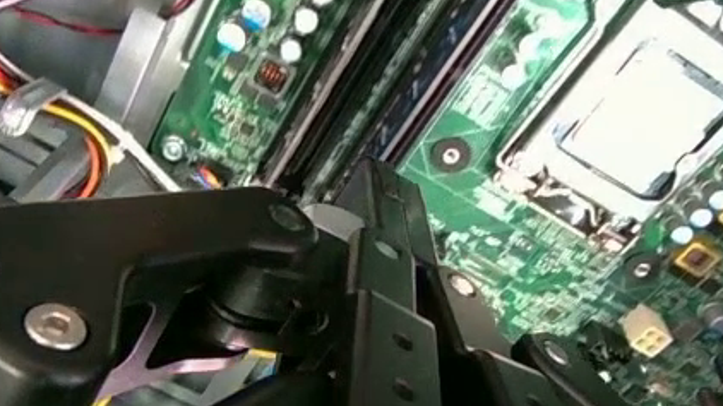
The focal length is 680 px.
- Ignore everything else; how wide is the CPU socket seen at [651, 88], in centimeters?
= 6.6
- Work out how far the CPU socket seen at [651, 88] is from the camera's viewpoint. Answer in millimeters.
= 183
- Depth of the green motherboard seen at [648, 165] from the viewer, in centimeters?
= 19.5
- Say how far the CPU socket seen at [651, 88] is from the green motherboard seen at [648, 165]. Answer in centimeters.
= 2.3
